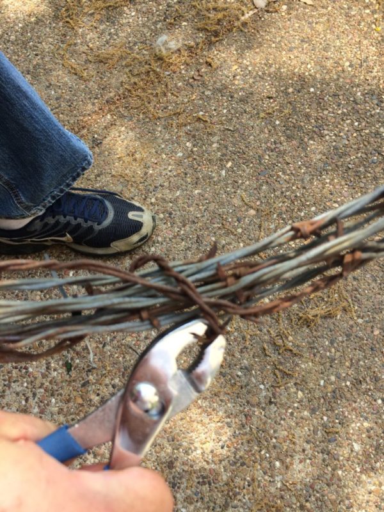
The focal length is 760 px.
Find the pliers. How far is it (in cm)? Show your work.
Pixel: (144, 399)
Edges: (61, 461), (221, 335)
Span in pixels = √((221 − 61)² + (461 − 335)²) = 204 px
Real span ≈ 9.5 cm
Distance from the camera = focal length × real span ÷ span in pixels = 760 × 9.5 ÷ 204 = 35.4 cm
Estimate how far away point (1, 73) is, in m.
0.51
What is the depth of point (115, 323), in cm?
34.8
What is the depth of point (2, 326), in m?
0.35
